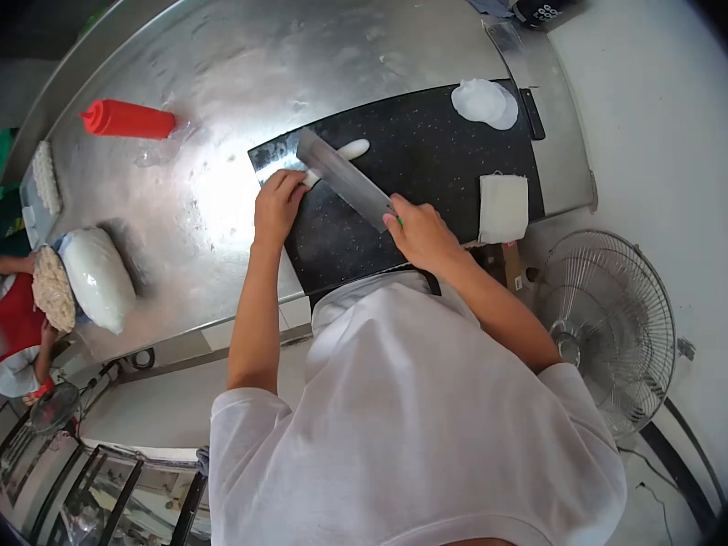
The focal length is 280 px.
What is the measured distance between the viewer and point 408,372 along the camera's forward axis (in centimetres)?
26.8

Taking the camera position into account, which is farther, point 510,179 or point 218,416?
point 510,179

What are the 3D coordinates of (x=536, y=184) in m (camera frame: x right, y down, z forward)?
(0.370, -0.192, 0.495)

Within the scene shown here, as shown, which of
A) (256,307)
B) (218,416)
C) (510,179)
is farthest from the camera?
(510,179)

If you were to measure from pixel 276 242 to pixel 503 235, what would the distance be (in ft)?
1.446

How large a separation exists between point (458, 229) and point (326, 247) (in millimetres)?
257

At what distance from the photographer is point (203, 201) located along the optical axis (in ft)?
1.630

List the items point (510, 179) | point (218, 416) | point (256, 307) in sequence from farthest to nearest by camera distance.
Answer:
1. point (510, 179)
2. point (256, 307)
3. point (218, 416)

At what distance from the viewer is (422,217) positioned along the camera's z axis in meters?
0.375

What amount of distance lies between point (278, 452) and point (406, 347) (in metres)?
0.176

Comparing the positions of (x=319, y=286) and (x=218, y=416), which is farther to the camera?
(x=319, y=286)

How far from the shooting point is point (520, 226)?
517 mm

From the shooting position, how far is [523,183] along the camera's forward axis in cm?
48.6

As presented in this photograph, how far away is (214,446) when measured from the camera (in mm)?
239

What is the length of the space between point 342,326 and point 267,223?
20.3cm

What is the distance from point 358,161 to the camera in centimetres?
47.0

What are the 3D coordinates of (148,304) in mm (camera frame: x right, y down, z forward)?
(-554, 77, 559)

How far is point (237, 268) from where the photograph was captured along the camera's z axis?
1.835 feet

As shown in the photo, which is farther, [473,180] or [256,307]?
[473,180]

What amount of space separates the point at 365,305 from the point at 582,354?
46.9 cm

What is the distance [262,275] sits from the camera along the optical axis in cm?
42.0

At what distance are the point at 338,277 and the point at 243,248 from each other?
209 mm

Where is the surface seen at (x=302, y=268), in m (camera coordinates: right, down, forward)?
(-0.120, -0.009, 0.539)
